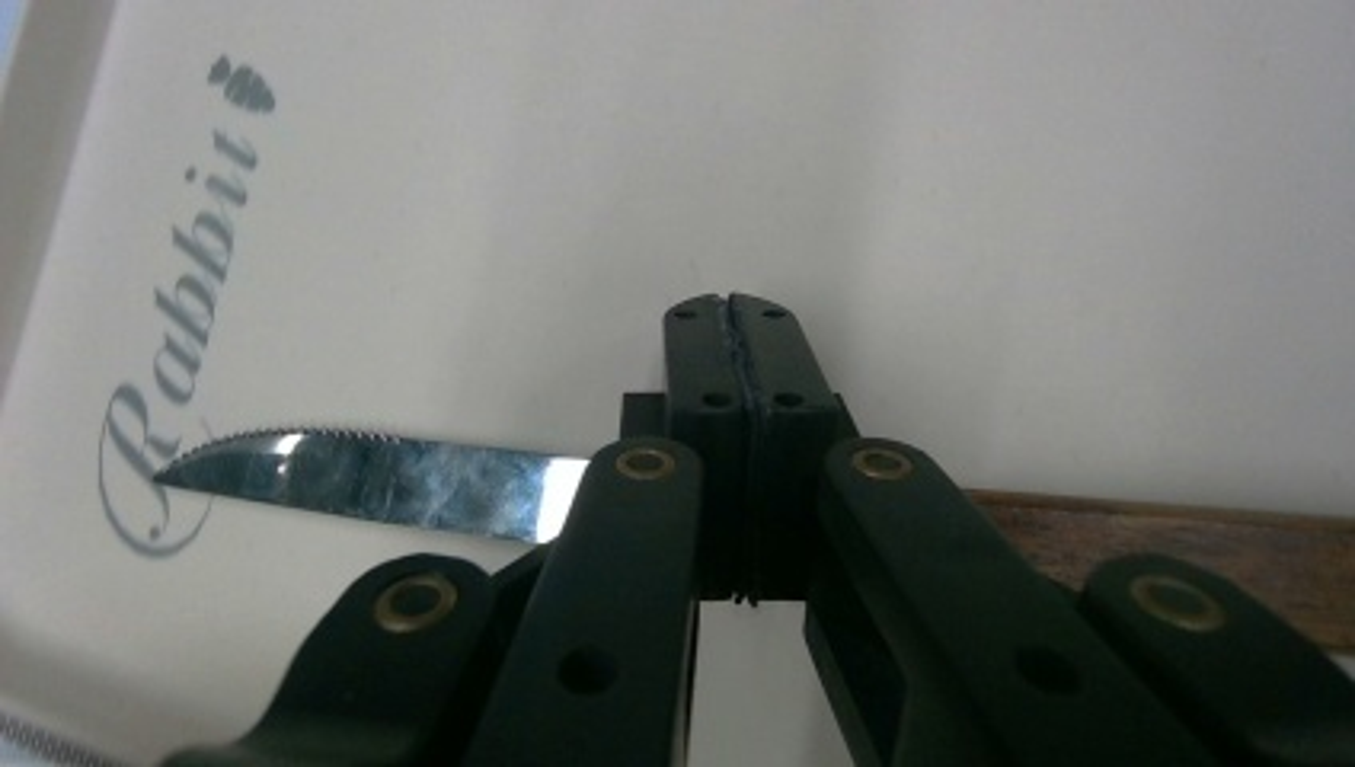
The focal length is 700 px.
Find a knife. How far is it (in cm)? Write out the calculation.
Location: (385, 480)
Endpoints: (367, 519), (378, 437)
Apparent size = √((378 − 367)² + (519 − 437)²) = 83 px
Physical size ≈ 1.5 cm
Distance from the camera = focal length × physical size / apparent size = 700 × 1.5 / 83 = 12.7 cm
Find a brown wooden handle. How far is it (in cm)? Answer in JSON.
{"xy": [1180, 535], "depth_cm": 8.3}
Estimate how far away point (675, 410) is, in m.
0.082
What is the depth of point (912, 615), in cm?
5.7
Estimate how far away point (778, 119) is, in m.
0.115
